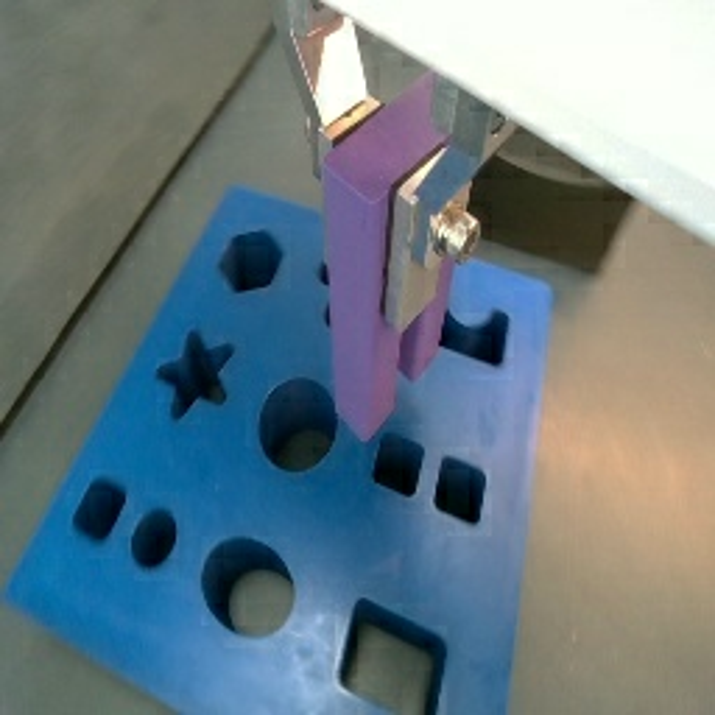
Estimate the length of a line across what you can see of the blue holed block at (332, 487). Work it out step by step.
Real size ≈ 22.6 cm
Edges: (105, 416), (523, 548)
Size in the image = √((523 - 105)² + (548 - 416)²) = 438 px
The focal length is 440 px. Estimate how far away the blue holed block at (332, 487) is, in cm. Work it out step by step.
Distance from the camera = focal length · real size / size in the image = 440 · 22.6 / 438 = 22.7 cm
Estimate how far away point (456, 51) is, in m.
0.078
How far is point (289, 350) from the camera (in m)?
0.257
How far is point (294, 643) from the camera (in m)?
0.192
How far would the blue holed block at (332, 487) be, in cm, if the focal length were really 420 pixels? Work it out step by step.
Distance from the camera = focal length · real size / size in the image = 420 · 22.6 / 438 = 21.7 cm
